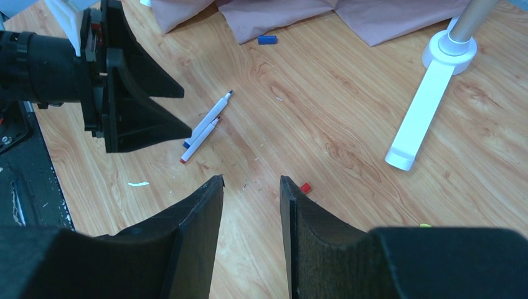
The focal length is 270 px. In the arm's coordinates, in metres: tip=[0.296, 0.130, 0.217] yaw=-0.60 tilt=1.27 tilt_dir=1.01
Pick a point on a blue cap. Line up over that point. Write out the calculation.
Blue cap: pixel (266, 40)
Spot straight below the gripper: (278, 226)
Offset right in the picture ≈ -0.010 m
Offset up in the picture ≈ 0.291 m
Picture right, in the arm's axes = (cos(yaw), sin(yaw)) = (cos(-0.60), sin(-0.60)) = (0.825, -0.565)
Picture up, in the arm's axes = (-sin(yaw), cos(yaw)) = (0.565, 0.825)
Move = offset right · picture right + offset up · picture up = -0.010 · (0.825, -0.565) + 0.291 · (0.565, 0.825) = (0.156, 0.246) m
New position = tip + move = (0.296, 0.130) + (0.156, 0.246) = (0.452, 0.376) m
Length of the move = √(0.156² + 0.246²) = 0.291 m
Lined up already (within 0.02 m)? 0.291 ≥ 0.02, so no
